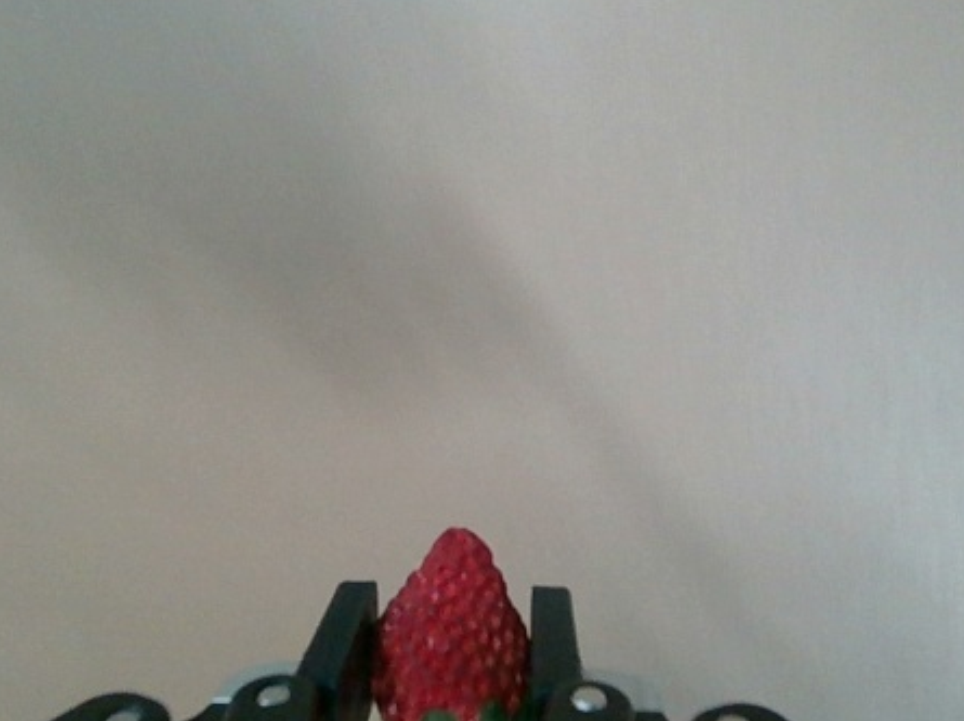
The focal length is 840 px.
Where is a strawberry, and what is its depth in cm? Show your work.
Position in the image: (451, 633)
Endpoints: (378, 646), (528, 651)
Span in pixels = sqrt((528 - 378)**2 + (651 - 646)**2) = 150 px
Actual span ~ 2.5 cm
Depth = focal length * actual span / span in pixels = 840 * 2.5 / 150 = 14.0 cm
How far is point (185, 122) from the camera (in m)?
0.278
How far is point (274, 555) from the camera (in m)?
0.297
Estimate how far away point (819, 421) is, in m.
0.264
